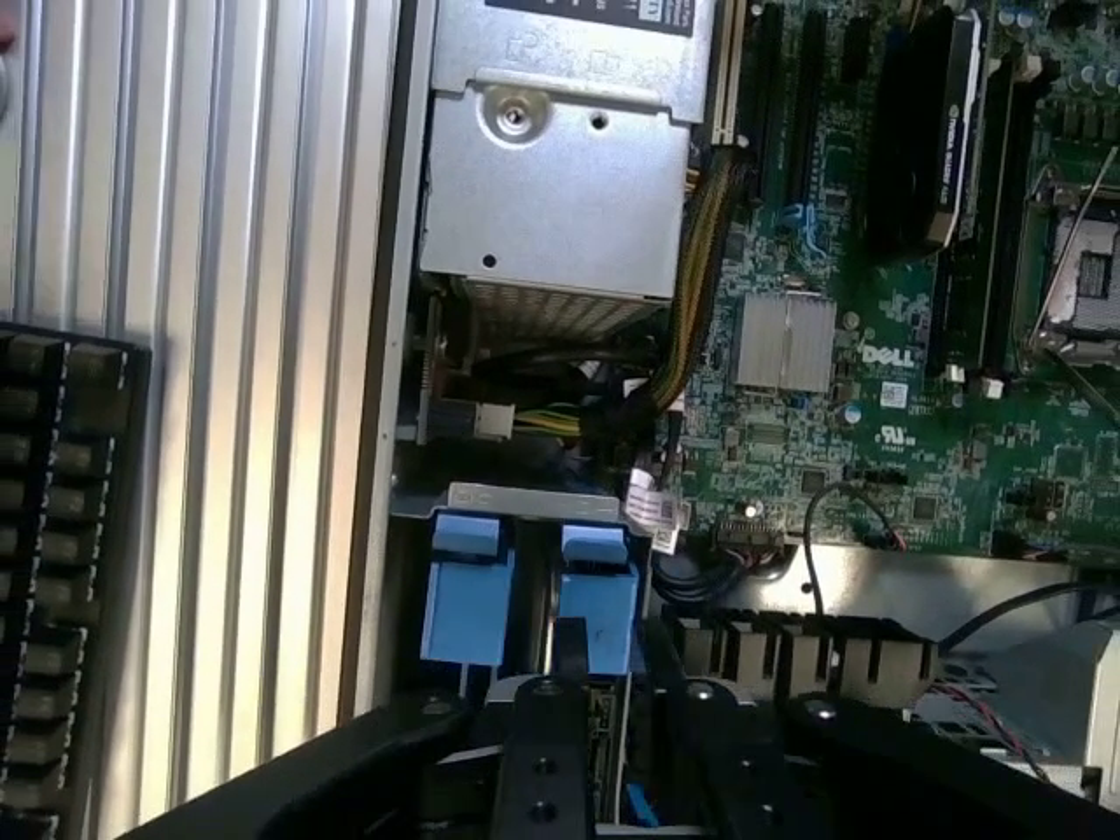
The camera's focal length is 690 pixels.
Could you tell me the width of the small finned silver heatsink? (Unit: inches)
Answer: Around 1.8 inches across.
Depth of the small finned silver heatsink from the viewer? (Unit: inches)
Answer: That's 12.4 inches.
